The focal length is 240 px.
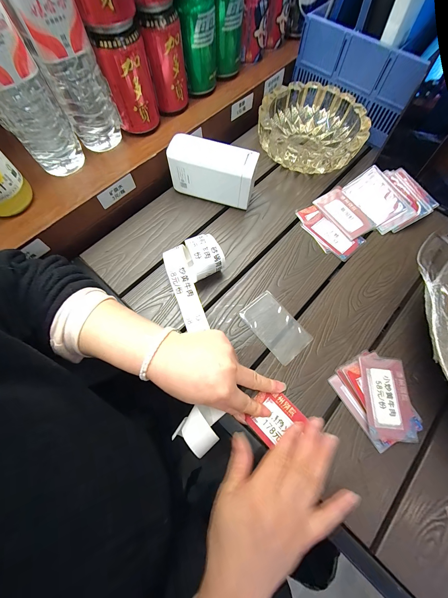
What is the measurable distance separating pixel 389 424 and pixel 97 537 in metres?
0.296

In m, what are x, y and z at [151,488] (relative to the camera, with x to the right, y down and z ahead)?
(-0.073, 0.190, 0.239)

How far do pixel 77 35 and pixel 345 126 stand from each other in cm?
42.7

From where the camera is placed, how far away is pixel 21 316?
0.238 meters

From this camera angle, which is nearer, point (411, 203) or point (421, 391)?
point (421, 391)

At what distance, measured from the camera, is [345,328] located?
0.327 meters

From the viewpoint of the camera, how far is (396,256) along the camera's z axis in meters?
0.372

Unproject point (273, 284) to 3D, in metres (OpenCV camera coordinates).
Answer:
(0.073, -0.021, 0.351)

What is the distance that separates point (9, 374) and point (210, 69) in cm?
51.5

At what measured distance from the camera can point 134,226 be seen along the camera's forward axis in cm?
38.3

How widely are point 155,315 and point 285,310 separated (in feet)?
0.591

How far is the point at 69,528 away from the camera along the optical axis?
0.152m

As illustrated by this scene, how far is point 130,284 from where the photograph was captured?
0.347m

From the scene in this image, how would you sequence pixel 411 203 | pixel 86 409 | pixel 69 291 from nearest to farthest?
pixel 86 409 → pixel 69 291 → pixel 411 203

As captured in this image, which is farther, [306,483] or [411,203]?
[411,203]

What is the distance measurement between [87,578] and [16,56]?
0.462 metres

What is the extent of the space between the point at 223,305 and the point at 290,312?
95 mm

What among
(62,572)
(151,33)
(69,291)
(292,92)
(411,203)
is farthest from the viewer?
(292,92)

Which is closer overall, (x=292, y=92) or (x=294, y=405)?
(x=294, y=405)

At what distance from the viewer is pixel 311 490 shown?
8.69 inches

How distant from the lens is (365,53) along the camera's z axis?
0.375 meters

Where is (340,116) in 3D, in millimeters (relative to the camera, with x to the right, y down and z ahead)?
(218, -342, 447)

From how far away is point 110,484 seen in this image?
7.55 inches
